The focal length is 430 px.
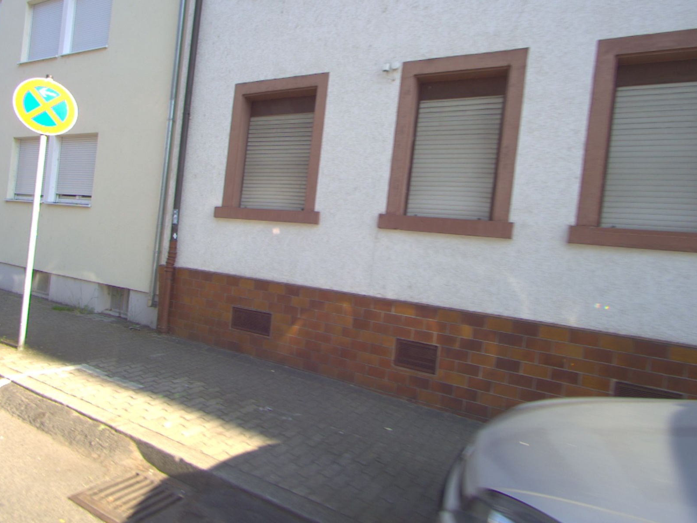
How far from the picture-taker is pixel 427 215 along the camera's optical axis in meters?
4.89

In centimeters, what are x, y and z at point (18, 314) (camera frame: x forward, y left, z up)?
(667, 527, -82)

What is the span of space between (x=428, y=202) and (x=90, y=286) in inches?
245

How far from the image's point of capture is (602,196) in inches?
160

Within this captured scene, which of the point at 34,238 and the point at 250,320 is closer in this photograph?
the point at 250,320

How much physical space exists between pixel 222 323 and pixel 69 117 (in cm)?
301

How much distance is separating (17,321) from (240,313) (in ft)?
11.2

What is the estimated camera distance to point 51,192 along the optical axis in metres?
8.25

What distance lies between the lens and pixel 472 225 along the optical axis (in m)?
4.49

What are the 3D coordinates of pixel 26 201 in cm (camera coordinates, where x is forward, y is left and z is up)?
(878, 671, 120)

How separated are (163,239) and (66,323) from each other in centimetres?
191

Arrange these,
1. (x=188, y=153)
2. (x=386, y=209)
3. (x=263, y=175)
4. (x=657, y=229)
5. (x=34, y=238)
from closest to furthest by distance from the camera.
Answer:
(x=657, y=229), (x=386, y=209), (x=263, y=175), (x=188, y=153), (x=34, y=238)

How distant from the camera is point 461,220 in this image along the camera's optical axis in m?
4.53

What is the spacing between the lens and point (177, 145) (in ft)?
21.4

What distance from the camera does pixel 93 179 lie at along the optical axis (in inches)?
300

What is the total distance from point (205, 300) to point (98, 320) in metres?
2.26

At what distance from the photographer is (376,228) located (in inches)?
198

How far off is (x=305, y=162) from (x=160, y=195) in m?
2.65

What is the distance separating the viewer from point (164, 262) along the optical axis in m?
6.54

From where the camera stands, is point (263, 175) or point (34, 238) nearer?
point (263, 175)

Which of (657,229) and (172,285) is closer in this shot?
(657,229)

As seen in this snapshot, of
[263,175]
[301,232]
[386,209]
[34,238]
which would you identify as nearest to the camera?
[386,209]

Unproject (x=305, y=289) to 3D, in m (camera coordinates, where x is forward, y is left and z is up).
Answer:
(5.31, 0.54, -0.34)
